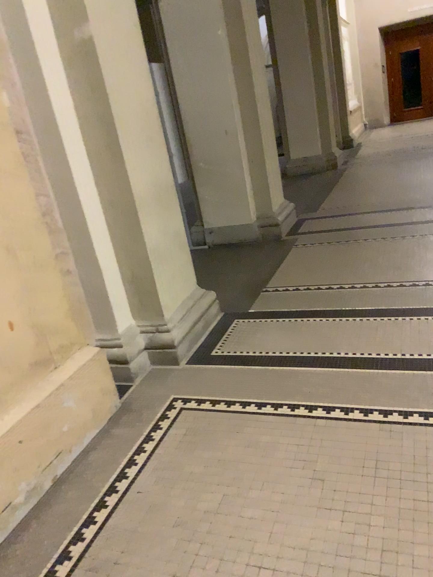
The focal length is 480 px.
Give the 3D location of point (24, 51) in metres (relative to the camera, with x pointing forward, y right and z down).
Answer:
(2.38, -0.95, -1.14)

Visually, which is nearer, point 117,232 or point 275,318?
point 117,232

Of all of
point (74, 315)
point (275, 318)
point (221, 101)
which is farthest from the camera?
point (221, 101)

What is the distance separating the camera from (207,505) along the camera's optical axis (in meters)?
1.77

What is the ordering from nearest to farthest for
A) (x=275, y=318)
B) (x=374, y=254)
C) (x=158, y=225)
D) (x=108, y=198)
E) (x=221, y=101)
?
(x=108, y=198) < (x=158, y=225) < (x=275, y=318) < (x=374, y=254) < (x=221, y=101)

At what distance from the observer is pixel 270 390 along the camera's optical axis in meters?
2.43

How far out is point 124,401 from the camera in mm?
2568

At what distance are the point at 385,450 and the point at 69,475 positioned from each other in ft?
4.35

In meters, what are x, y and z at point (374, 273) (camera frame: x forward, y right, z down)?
(3.64, 1.21, -0.07)

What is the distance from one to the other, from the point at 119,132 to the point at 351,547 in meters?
2.14

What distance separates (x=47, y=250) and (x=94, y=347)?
0.82 meters

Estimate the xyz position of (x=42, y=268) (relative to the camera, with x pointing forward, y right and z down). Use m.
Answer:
(2.11, -0.76, -0.06)

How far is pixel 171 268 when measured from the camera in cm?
304

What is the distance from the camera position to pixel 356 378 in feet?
7.73

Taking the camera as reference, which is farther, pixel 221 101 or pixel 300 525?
pixel 221 101

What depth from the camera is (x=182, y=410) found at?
2.40m

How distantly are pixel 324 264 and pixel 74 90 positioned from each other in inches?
95.6

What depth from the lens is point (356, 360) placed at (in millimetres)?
2512

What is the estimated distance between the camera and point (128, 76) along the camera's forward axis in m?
2.56

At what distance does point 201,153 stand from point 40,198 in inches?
122

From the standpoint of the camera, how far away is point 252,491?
1796mm

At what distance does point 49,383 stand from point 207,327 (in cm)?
130
